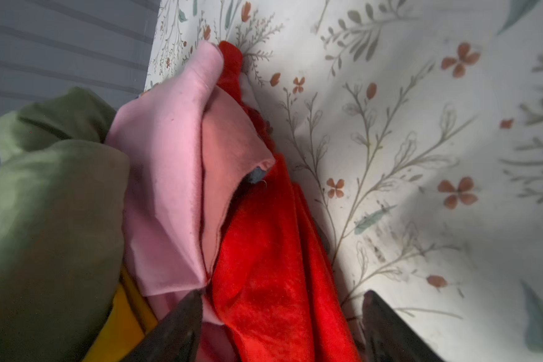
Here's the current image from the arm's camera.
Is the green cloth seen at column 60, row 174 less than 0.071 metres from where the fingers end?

No

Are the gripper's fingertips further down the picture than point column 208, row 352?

No.

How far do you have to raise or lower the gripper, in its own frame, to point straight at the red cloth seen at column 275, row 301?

Move the gripper 0.024 metres down.

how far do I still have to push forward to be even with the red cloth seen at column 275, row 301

That'd be 0.017 metres.

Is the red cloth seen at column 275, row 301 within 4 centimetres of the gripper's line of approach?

Yes

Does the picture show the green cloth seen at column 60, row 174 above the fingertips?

Yes.

